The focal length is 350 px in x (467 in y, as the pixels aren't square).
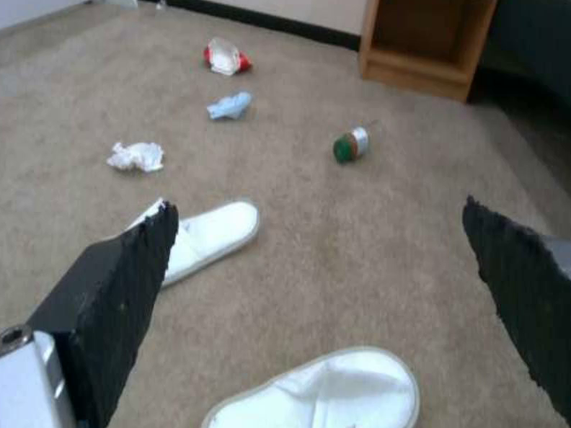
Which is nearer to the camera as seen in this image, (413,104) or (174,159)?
(174,159)

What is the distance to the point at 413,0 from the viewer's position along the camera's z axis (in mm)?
1325

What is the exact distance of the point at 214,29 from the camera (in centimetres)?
147.0

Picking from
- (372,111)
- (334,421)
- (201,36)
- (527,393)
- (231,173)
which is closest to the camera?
(334,421)

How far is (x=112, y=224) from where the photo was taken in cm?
60.2

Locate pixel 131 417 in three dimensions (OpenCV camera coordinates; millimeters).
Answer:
(-173, 172, 395)

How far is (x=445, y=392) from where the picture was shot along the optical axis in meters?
0.468

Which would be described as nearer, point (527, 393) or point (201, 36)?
point (527, 393)

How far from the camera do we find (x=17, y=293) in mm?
484

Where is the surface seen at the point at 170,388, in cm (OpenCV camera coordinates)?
(-13.9, 15.8, 42.4)

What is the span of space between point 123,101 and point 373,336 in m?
0.767

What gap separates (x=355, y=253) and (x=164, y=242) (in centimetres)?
55.4

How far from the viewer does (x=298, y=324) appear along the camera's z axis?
0.513 metres

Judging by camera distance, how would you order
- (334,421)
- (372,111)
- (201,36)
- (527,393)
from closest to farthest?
(334,421)
(527,393)
(372,111)
(201,36)

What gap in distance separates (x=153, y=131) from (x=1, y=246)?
14.58 inches

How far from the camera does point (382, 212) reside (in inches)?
29.04

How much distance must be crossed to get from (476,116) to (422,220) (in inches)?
25.67

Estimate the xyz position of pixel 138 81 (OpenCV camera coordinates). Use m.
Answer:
(-0.419, -0.284, 1.014)

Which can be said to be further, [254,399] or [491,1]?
[491,1]

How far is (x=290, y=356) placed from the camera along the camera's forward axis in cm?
47.5

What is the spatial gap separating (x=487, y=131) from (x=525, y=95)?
50.0 centimetres

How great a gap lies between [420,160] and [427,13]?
65.4 cm

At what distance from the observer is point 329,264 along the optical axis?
60.7cm
